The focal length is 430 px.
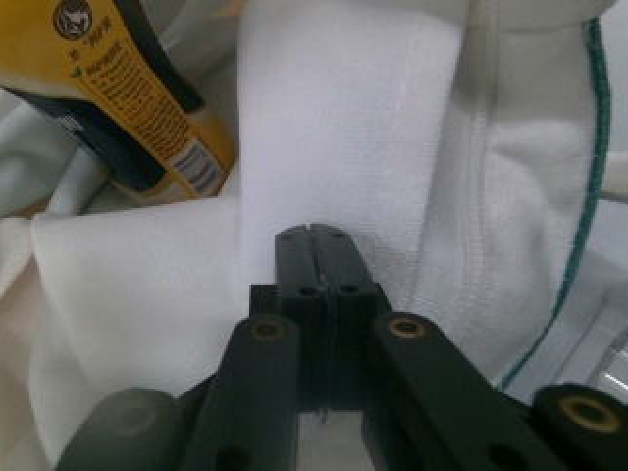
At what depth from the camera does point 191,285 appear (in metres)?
0.129

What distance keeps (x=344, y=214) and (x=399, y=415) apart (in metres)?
0.058

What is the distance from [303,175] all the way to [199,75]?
14.7cm

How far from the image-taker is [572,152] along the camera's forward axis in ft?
0.340

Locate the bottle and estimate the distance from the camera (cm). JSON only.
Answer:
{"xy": [130, 89], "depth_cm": 13.7}

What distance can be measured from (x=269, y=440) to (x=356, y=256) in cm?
4.9

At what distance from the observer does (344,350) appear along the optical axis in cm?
7.9

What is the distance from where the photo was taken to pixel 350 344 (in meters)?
0.079

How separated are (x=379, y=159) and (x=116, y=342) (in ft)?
0.307

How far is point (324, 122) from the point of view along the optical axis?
0.106 metres

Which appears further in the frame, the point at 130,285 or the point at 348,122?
the point at 130,285

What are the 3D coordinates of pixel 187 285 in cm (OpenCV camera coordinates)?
(-3.9, 1.6, 12.9)

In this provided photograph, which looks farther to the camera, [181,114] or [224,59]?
[224,59]

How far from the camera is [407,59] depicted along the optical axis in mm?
96

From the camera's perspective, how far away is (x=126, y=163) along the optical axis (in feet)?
0.537

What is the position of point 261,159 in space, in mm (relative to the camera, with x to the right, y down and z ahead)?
(-14, -21, 116)

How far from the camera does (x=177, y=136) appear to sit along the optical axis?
0.167 m

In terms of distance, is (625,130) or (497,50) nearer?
(497,50)

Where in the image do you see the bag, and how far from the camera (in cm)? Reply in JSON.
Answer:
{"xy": [338, 126], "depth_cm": 10.4}
